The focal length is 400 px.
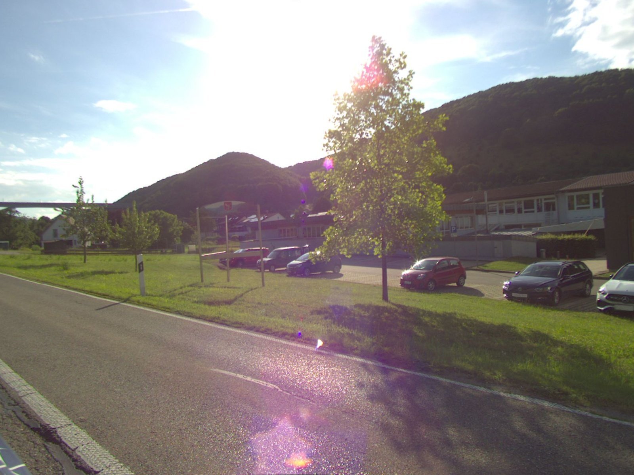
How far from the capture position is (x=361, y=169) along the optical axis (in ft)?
37.1

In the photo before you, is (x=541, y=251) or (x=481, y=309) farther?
(x=541, y=251)

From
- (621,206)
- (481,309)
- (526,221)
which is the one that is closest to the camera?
(481,309)

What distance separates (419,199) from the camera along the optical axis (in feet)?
44.3

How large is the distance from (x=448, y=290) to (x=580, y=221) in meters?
32.7

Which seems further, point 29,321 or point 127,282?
point 127,282

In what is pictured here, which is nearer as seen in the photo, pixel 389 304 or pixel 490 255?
pixel 389 304

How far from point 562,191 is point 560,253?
11.3 meters

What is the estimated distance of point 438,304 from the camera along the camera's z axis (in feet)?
43.6

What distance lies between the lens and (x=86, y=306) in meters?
8.74

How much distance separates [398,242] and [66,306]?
8340mm

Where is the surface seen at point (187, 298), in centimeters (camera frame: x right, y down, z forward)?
(-390, 179, 1171)

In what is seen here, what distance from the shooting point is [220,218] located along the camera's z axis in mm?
18652

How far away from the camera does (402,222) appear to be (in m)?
11.3

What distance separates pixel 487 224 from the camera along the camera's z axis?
4457 cm

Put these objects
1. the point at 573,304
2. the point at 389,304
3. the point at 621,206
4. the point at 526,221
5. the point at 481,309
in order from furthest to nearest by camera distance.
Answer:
the point at 526,221
the point at 621,206
the point at 573,304
the point at 481,309
the point at 389,304

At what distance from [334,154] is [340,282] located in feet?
37.6

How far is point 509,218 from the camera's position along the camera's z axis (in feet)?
162

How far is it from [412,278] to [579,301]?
647cm

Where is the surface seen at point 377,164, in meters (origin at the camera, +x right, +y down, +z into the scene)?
(1.76, -2.08, 11.60)

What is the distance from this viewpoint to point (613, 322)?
11064 mm

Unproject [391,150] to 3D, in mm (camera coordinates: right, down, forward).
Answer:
(2402, -2736, 12924)

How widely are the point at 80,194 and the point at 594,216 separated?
4994cm
